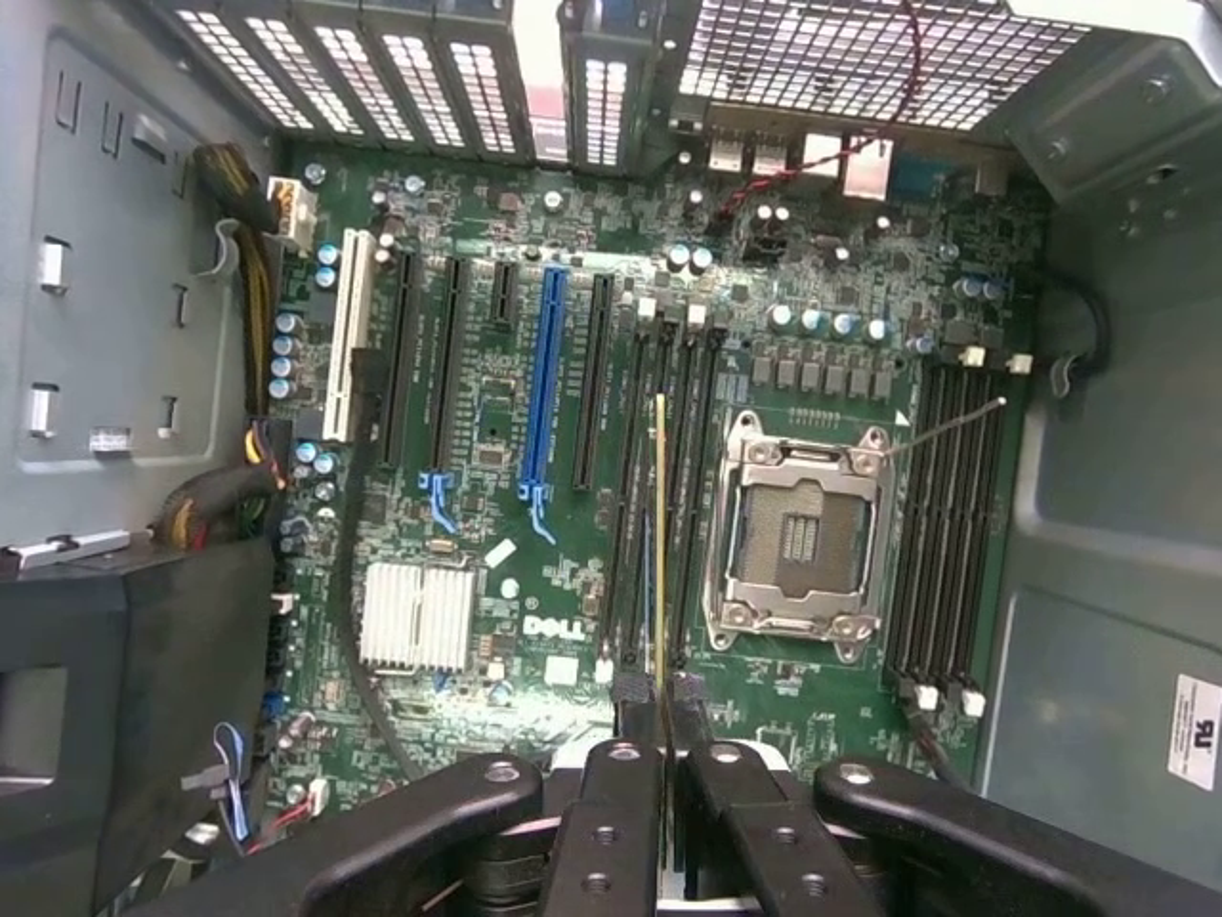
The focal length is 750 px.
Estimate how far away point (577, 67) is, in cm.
22.7
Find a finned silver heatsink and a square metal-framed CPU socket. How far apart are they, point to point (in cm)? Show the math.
Finned silver heatsink: pixel (417, 606), depth ~ 31.4 cm
Square metal-framed CPU socket: pixel (795, 562), depth ~ 32.1 cm
Offset in the image plane ~ 16.1 cm
Depth offset = 32.1 - 31.4 = 0.7 cm
Total distance = sqrt(offset in the image plane**2 + depth offset**2) = sqrt(16.1**2 + 0.7**2) = 16.1 cm
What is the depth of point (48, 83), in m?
0.187
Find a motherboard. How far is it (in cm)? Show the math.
Position in the image: (770, 390)
Opposite edges: (292, 475), (1010, 492)
Size in the image = sqrt((1010 - 292)**2 + (492 - 475)**2) = 718 px
Physical size ~ 30.5 cm
Depth = focal length * physical size / size in the image = 750 * 30.5 / 718 = 31.9 cm
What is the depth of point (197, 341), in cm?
27.0
